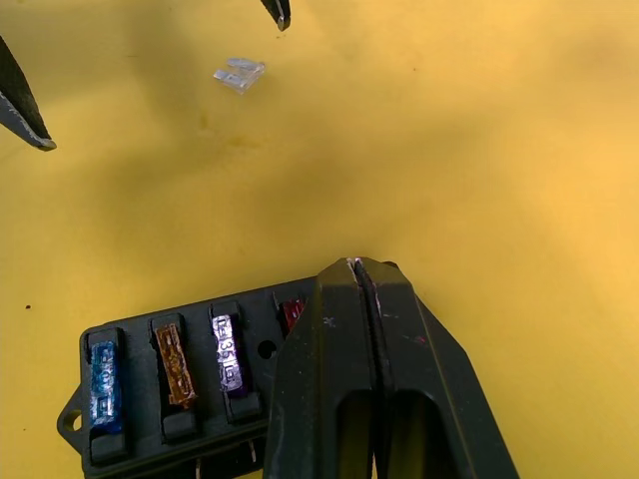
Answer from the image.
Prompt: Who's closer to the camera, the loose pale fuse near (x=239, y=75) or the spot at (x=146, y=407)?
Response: spot at (x=146, y=407)

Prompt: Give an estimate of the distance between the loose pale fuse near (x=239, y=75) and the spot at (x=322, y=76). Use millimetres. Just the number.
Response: 37

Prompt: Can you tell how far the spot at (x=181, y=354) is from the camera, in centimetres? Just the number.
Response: 9.6

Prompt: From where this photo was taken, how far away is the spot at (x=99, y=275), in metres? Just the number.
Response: 0.133

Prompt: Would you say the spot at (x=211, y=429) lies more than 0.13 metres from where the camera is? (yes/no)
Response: No

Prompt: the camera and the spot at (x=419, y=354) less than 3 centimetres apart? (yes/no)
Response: No

